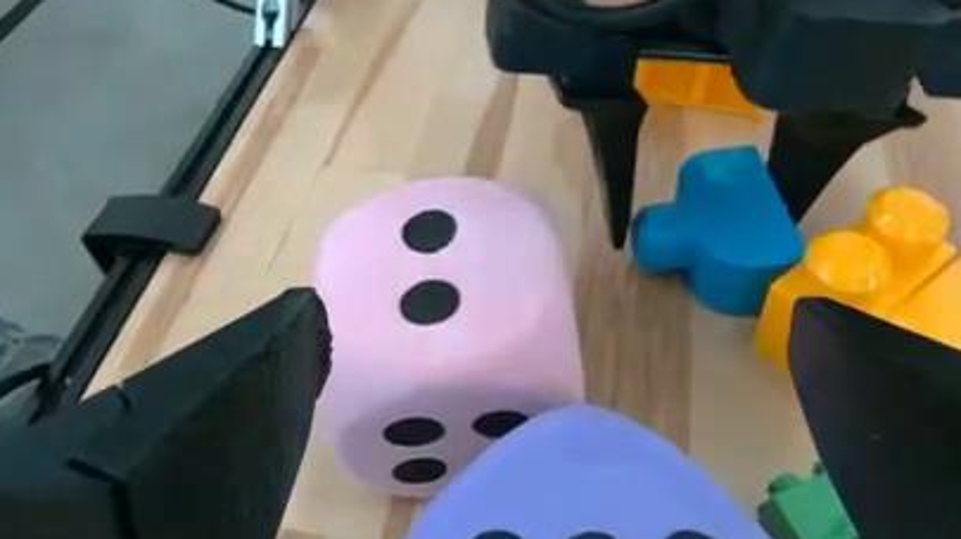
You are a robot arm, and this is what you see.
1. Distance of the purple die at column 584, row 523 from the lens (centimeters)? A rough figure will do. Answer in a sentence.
Looking through the camera, the purple die at column 584, row 523 is about 18 cm away.
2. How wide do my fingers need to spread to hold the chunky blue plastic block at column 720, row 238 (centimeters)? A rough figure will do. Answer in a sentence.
Edge to edge, the chunky blue plastic block at column 720, row 238 spans 5 cm.
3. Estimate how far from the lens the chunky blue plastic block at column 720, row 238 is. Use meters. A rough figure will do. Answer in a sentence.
The distance from the camera to the chunky blue plastic block at column 720, row 238 is 0.29 m.
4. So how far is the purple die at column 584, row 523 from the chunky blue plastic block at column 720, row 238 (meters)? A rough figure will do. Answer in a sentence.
Going straight from the purple die at column 584, row 523 to the chunky blue plastic block at column 720, row 238 covers 0.14 m.
